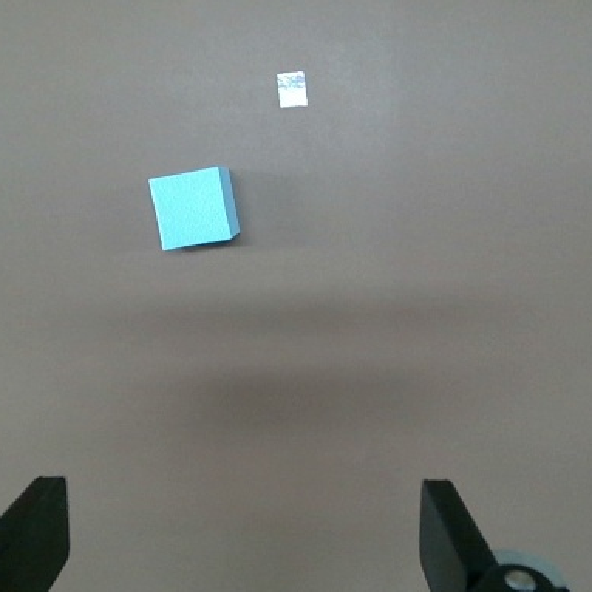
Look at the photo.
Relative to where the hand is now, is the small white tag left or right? right
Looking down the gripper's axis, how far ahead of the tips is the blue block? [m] 0.338 m
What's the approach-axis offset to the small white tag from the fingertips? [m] 0.379 m
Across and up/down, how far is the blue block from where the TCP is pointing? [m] 0.064 m left; 0.084 m up
